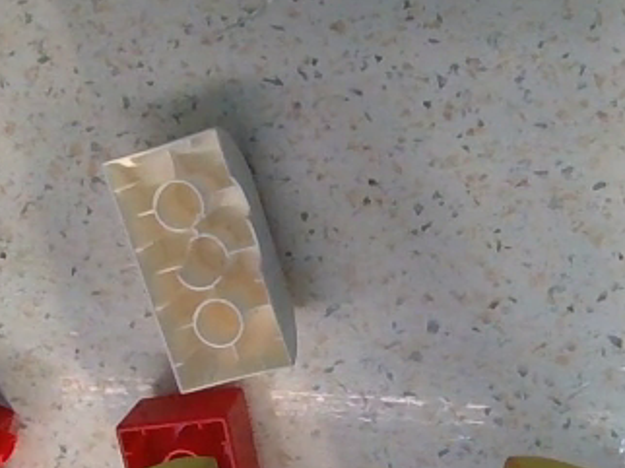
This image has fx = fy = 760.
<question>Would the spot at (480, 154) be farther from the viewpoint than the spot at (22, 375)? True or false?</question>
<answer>False</answer>
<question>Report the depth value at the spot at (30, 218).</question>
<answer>Around 0.224m</answer>
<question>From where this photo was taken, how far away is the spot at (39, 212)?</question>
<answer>Around 0.224m</answer>
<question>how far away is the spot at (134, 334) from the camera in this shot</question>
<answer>Around 0.228m</answer>
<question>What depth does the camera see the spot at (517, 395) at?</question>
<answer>Around 0.214m</answer>
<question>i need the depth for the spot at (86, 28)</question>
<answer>Around 0.209m</answer>
